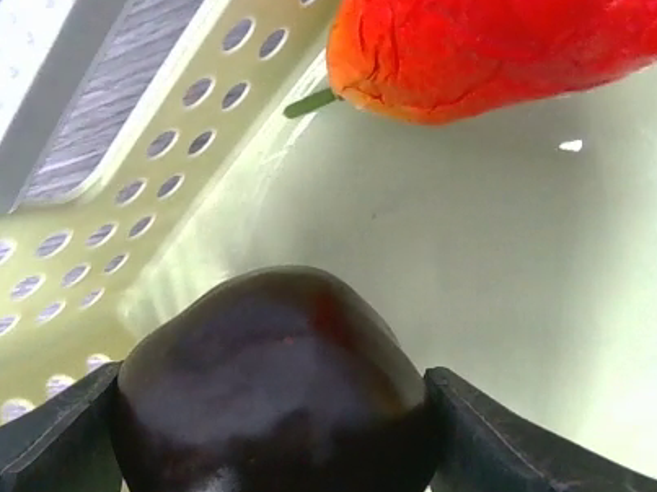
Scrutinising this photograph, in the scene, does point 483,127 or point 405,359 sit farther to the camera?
point 483,127

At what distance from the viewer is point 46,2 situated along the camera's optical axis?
0.091m

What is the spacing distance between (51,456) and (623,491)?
0.080 metres

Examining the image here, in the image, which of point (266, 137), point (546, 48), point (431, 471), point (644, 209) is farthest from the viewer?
point (266, 137)

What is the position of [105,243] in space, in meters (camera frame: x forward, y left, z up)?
(0.157, 0.056, 0.001)

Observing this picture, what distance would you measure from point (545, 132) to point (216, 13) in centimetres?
7.7

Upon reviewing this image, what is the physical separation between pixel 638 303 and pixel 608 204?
0.024 m

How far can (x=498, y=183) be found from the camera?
15.5cm

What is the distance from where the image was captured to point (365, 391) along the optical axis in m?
0.113

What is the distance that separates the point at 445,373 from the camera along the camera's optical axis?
0.138 m

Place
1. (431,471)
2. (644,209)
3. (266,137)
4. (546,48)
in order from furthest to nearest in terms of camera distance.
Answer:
(266,137), (644,209), (431,471), (546,48)

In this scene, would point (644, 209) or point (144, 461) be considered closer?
point (144, 461)

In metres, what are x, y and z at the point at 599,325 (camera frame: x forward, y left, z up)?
(0.153, -0.063, -0.019)

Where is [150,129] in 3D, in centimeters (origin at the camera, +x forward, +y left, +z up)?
(13.2, 3.7, 2.4)

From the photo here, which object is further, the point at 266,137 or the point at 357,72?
the point at 266,137

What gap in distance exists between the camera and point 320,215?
0.172 meters

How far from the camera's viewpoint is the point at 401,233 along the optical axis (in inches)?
6.51

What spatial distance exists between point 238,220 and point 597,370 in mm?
100

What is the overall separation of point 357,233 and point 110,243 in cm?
6.3

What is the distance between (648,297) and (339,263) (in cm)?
7.4

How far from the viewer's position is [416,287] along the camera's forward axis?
0.548ft

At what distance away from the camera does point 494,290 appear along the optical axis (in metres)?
0.160

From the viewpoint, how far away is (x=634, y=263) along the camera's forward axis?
148 mm
